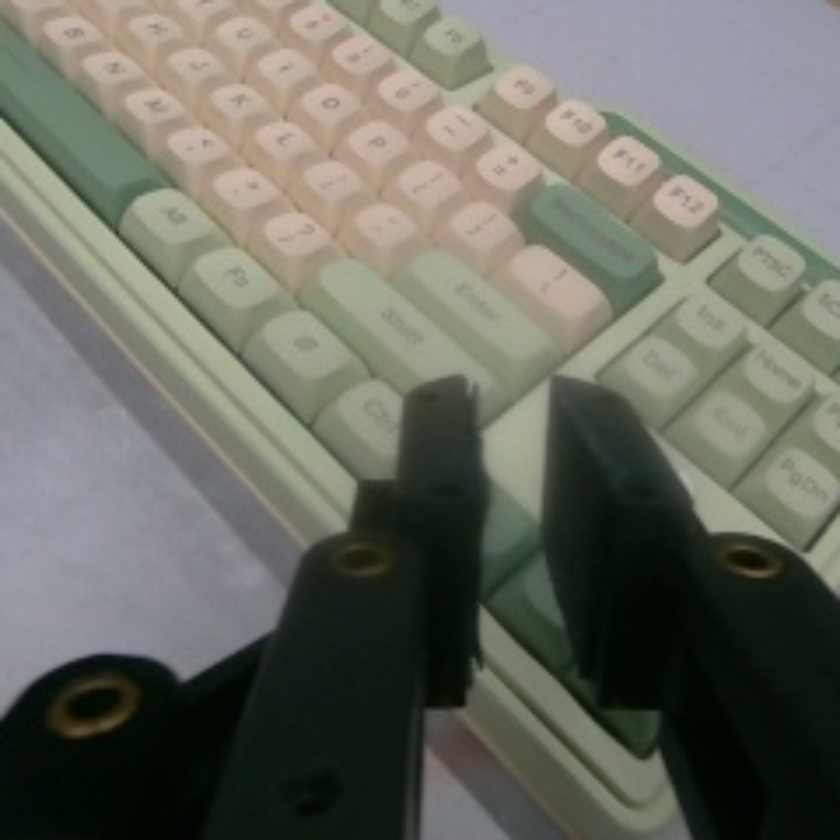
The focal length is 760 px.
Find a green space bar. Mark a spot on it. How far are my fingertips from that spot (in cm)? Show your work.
Where the fingertips would meet: at (506, 464), depth ≈ 11.2 cm
Green space bar: at (75, 138), depth ≈ 18.3 cm
Ahead = object depth - fingertip depth = 18.3 - 11.2 = 7.1 cm
Right of the fingertips ≈ -9.8 cm
Down from the fingertips ≈ -7.5 cm
Distance = sqrt(ahead^2 + right^2 + down^2) = sqrt(7.1^2 + (-9.8)^2 + (-7.5)^2) = 14.2 cm
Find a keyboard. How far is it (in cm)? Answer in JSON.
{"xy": [341, 218], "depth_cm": 18.4}
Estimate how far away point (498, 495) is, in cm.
14.4
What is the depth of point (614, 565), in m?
0.08
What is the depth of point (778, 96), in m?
0.31
